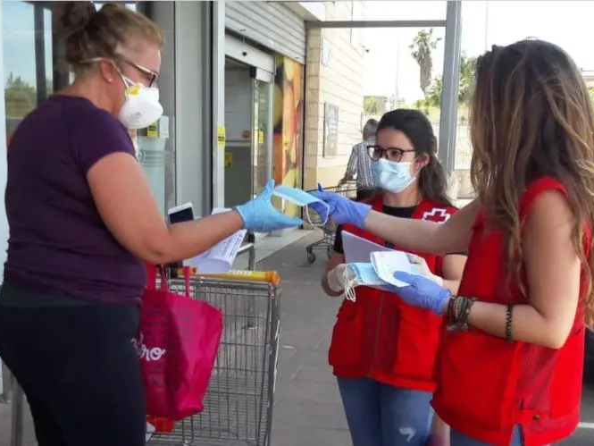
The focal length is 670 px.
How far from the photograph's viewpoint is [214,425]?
2.96 m

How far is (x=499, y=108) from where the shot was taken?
1668mm

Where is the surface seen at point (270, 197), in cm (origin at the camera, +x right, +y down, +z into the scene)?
(-9, -8, 215)

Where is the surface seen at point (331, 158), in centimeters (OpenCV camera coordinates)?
(75, -139, 1441)

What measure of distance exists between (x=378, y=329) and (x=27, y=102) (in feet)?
12.4

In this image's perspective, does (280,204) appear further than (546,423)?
Yes

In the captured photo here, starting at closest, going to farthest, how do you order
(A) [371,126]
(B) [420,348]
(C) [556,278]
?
1. (C) [556,278]
2. (B) [420,348]
3. (A) [371,126]

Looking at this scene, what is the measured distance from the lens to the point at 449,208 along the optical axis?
259 centimetres

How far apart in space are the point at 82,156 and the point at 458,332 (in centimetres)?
107

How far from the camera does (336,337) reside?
8.33 ft

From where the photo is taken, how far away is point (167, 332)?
2.04m

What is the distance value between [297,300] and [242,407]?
14.6 ft

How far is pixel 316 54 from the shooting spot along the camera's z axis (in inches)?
514

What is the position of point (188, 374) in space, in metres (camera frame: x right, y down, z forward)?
(-0.34, 0.47, 2.05)

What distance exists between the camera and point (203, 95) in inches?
285

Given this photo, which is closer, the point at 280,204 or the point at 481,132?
the point at 481,132

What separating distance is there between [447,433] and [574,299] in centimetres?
107

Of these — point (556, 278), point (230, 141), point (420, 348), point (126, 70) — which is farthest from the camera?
point (230, 141)

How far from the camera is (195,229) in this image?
184 centimetres

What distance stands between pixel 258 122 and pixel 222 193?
396cm

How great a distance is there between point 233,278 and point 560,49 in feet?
5.23

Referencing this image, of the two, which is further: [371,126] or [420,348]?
[371,126]

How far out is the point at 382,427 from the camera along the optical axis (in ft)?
8.08
